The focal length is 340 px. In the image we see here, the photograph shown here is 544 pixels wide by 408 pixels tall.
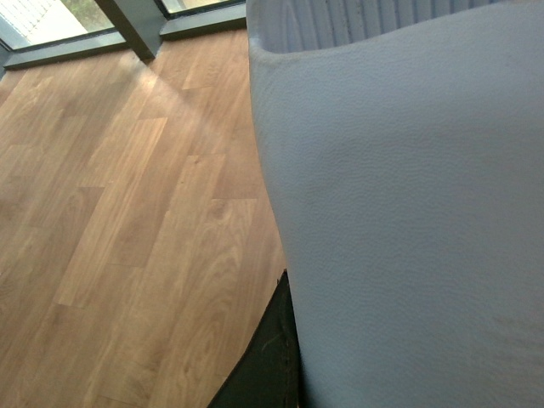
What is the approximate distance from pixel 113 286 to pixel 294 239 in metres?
0.811

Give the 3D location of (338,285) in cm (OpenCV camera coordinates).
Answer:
(1.3, 1.5, 6.6)

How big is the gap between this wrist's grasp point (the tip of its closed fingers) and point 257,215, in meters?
0.622

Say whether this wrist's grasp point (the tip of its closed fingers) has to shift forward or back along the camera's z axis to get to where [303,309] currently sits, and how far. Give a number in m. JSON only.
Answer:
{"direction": "back", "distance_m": 0.027}

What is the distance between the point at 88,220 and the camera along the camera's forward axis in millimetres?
910

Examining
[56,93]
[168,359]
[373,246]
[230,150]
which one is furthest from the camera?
[56,93]

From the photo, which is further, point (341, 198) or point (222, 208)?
point (222, 208)

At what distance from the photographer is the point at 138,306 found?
0.721 m

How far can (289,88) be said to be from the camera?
69mm

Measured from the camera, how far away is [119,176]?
94.8 centimetres

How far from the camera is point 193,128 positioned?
0.934 meters

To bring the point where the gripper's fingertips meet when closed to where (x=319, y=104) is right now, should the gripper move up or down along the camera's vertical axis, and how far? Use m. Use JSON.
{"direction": "up", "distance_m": 0.041}

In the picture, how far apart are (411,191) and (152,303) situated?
733mm

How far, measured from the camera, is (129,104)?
42.56 inches

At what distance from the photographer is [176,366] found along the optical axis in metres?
0.622

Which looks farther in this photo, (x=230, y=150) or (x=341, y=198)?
(x=230, y=150)

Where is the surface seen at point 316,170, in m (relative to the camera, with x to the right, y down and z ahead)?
(0.009, -0.007, 0.066)

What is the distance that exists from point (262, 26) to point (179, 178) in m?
0.816

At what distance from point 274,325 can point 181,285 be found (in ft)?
2.210

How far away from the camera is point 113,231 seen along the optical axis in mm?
858

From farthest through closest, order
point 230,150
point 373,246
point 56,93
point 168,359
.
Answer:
point 56,93 → point 230,150 → point 168,359 → point 373,246

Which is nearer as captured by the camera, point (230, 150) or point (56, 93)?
point (230, 150)

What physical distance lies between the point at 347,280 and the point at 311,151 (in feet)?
0.084

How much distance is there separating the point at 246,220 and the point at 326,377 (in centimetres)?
66.0

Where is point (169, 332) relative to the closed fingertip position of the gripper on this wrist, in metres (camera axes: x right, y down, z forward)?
(-0.209, 0.222, 0.560)

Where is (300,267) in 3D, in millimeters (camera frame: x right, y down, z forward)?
(6, 13, 72)

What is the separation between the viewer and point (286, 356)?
0.212ft
